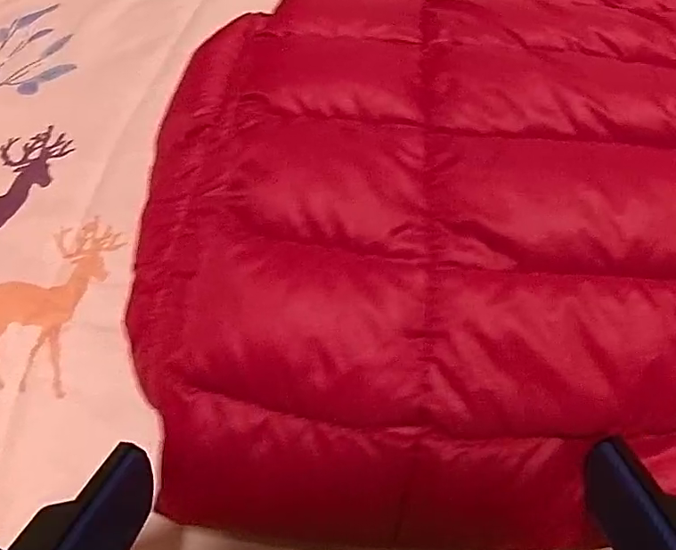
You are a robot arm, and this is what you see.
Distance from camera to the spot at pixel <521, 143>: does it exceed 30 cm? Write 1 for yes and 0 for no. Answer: 0
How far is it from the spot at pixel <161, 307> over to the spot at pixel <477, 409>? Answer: 7.5 cm
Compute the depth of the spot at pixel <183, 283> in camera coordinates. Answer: 12.2 cm
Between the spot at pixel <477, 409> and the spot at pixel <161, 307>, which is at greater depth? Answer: the spot at pixel <161, 307>
